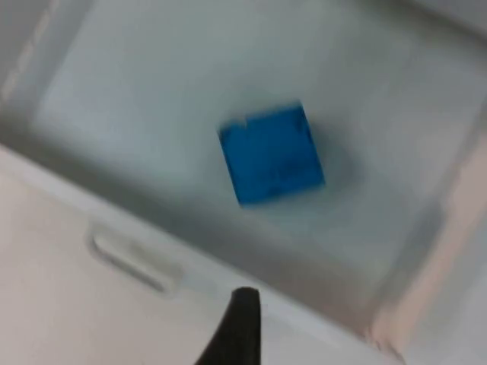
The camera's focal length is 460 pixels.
- the blue block near [269, 151] breadth: 0.049 meters.
- the blue block near [269, 151] depth from viewpoint: 0.257 meters.
